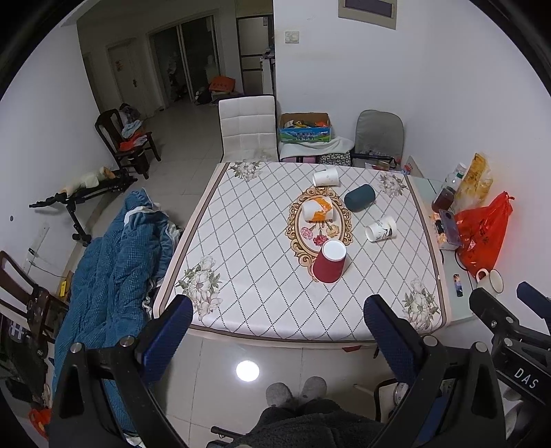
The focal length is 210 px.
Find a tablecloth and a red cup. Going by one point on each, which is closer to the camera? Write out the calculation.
Tablecloth: at (241, 241), depth ≈ 65.4 cm
Red cup: at (330, 262), depth ≈ 48.8 cm
Compare the depths: 48.8 < 65.4
Answer: red cup
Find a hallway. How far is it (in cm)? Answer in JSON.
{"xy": [193, 69], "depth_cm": 316.5}
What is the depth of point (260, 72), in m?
3.120
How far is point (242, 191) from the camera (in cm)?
79.1
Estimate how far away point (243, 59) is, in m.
2.913
